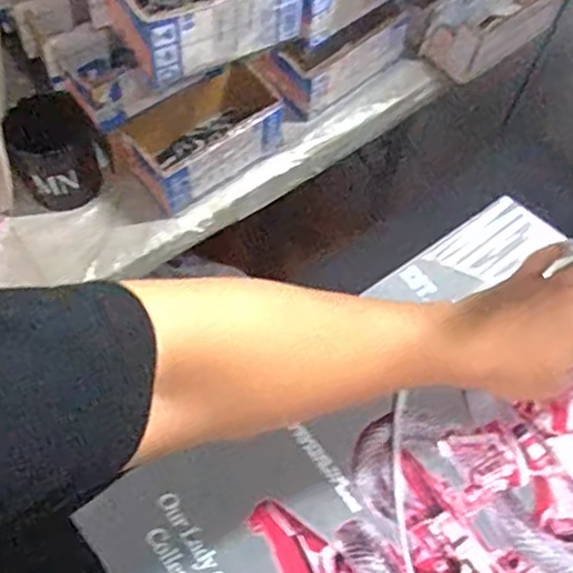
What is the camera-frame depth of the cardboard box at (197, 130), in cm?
73.9
